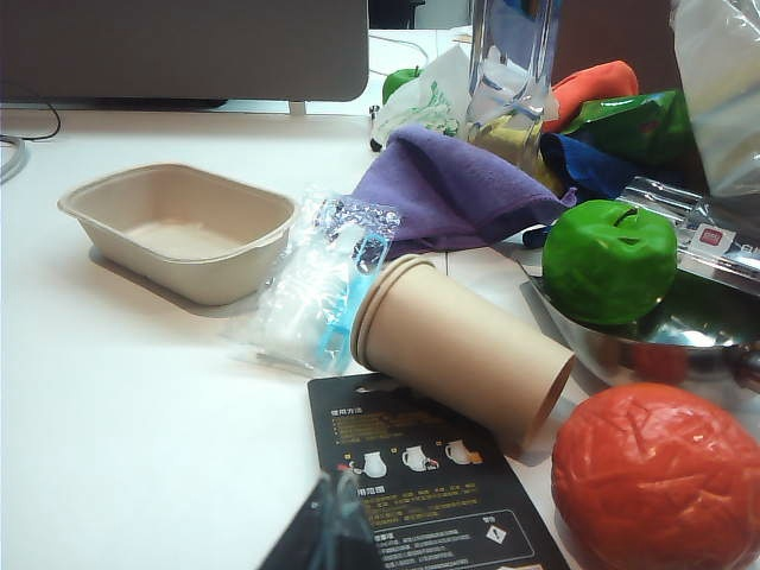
1. Going to the tipped cup and then back again, does the gripper move leftward first, in the camera's view?
1. yes
2. no
2
2. In the camera's image, would moving the green apple straight to the right head it toward the tipped cup?
1. no
2. yes
1
3. Suppose the gripper picks items starting from the bottom of the frame and working up. Which of the ball or the tipped cup does it pick second?
1. the ball
2. the tipped cup
2
